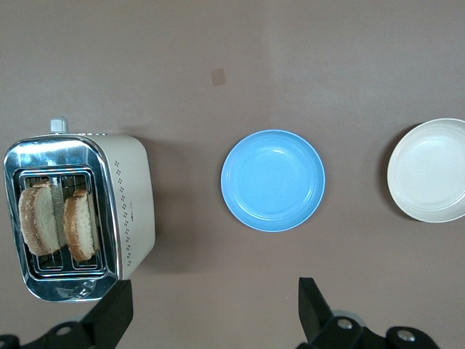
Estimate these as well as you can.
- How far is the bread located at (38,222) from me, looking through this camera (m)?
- Approx. 0.363 m
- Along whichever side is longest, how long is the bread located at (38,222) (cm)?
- Approx. 9.2 cm
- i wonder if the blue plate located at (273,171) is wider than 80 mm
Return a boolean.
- True
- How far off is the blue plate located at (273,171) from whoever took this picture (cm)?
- Approx. 55.2 cm
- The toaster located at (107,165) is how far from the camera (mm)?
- Approx. 394 mm
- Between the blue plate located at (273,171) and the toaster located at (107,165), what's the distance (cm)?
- Approx. 30.0 cm
